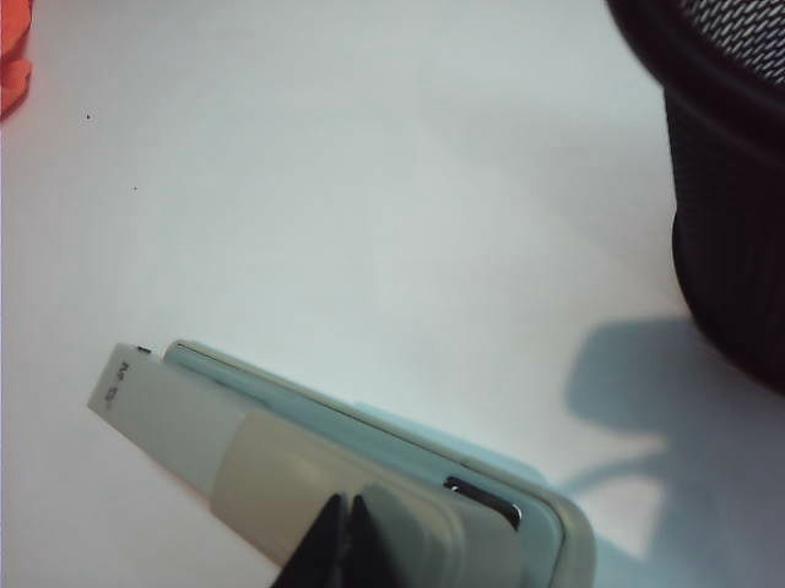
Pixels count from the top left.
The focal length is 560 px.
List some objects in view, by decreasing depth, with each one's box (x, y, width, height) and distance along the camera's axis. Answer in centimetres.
orange object: [0, 0, 32, 115], 42.7 cm
light blue smartphone: [163, 341, 432, 247], 12.9 cm

